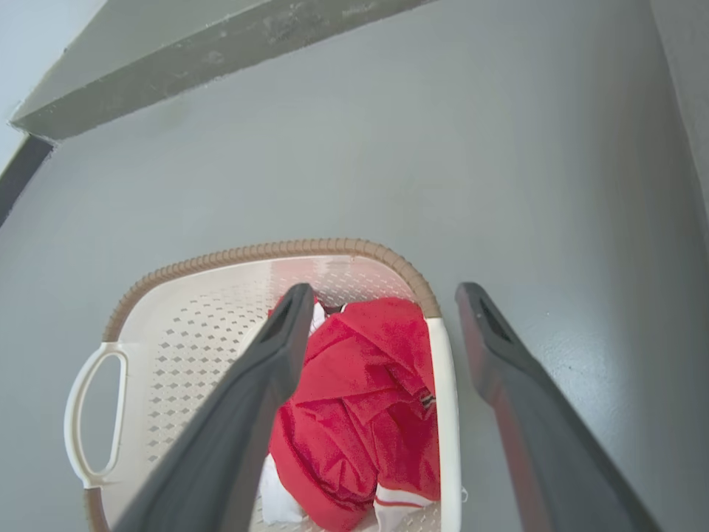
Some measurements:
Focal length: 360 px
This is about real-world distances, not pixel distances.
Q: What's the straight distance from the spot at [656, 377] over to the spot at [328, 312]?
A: around 26.5 centimeters
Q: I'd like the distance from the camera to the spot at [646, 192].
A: around 28.6 centimeters
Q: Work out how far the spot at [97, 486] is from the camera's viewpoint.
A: around 27.6 centimeters
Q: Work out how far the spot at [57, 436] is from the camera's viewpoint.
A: around 53.0 centimeters
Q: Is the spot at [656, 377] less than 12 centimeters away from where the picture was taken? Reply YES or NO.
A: NO
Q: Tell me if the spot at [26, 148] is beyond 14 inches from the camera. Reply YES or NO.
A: YES
